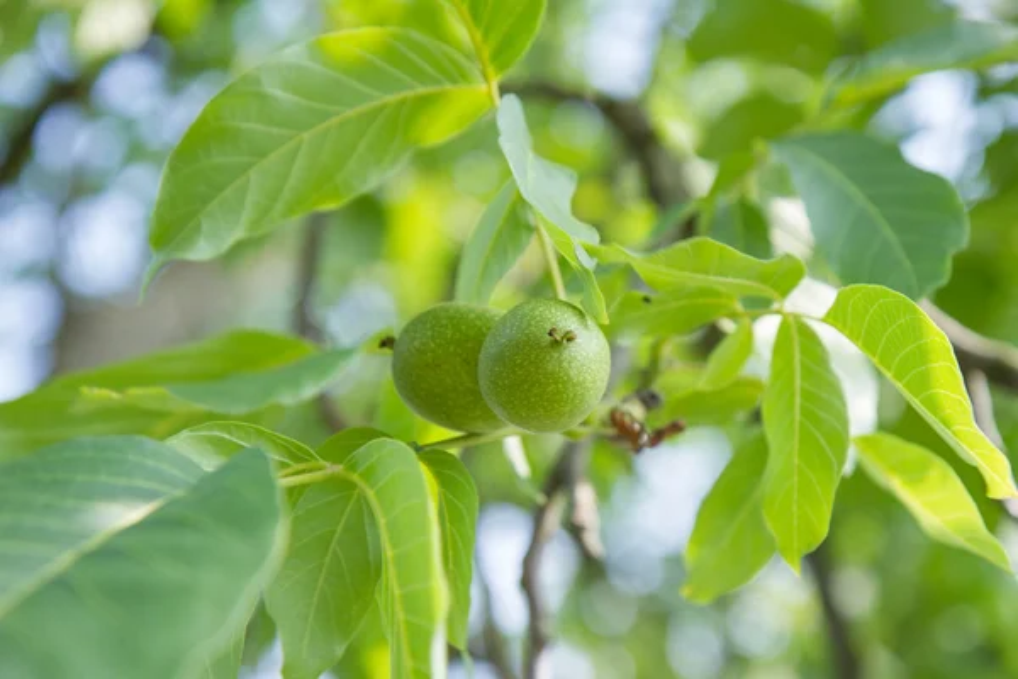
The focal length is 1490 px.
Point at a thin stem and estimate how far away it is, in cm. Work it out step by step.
Position in the image: (470, 440)
Endpoints: (418, 447), (525, 432)
Size in the image = sqrt((525 - 418)^2 + (447 - 432)^2) = 108 px
Actual size ≈ 3.5 cm
Depth = focal length * actual size / size in the image = 1490 * 3.5 / 108 = 48.3 cm
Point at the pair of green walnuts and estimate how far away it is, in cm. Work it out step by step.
Position in the image: (503, 365)
Endpoints: (392, 367), (609, 365)
Size in the image = sqrt((609 - 392)^2 + (367 - 365)^2) = 217 px
Actual size ≈ 6.5 cm
Depth = focal length * actual size / size in the image = 1490 * 6.5 / 217 = 44.6 cm
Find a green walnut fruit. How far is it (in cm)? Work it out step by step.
Position in the image: (543, 365)
Endpoints: (504, 420), (582, 311)
Size in the image = sqrt((582 - 504)^2 + (420 - 311)^2) = 134 px
Actual size ≈ 3.9 cm
Depth = focal length * actual size / size in the image = 1490 * 3.9 / 134 = 43.4 cm
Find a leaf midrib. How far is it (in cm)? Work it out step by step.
Position in the image: (304, 138)
Endpoints: (155, 246), (477, 84)
Size in the image = sqrt((477 - 155)^2 + (246 - 84)^2) = 360 px
Actual size ≈ 12.2 cm
Depth = focal length * actual size / size in the image = 1490 * 12.2 / 360 = 50.5 cm
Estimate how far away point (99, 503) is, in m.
0.36
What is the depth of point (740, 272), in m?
0.46
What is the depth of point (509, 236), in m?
0.50
